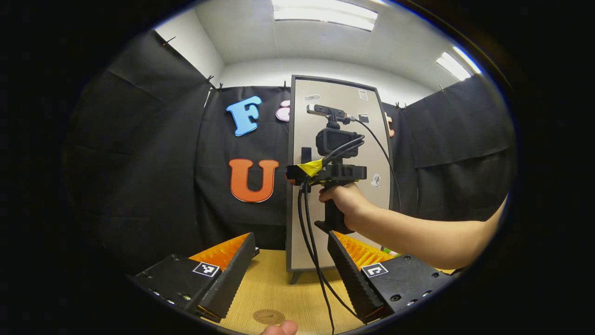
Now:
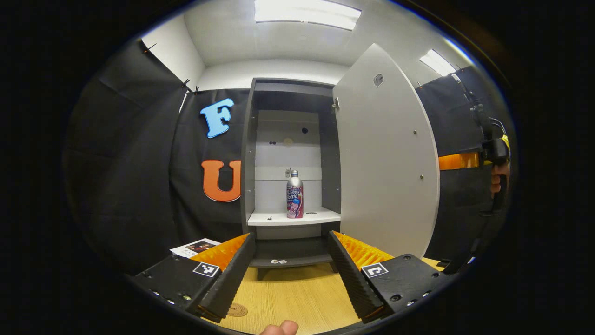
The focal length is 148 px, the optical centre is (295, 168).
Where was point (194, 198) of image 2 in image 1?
[221, 199]
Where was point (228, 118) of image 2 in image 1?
[256, 116]
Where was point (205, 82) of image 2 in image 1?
[228, 79]
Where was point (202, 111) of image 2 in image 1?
[229, 109]
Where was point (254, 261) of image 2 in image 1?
[291, 266]
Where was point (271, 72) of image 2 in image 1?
[296, 71]
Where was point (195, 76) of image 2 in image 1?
[217, 73]
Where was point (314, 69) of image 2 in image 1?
[338, 68]
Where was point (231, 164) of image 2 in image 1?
[261, 163]
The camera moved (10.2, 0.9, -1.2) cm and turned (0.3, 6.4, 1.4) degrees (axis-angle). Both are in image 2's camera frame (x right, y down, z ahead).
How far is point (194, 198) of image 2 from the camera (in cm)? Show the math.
Match in image 1: (221, 199)
Lens distortion: too large to triangulate
Depth ≈ 78.2 cm
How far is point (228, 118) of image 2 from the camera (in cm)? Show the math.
Match in image 1: (256, 116)
Lens distortion: too large to triangulate
Depth ≈ 96.4 cm
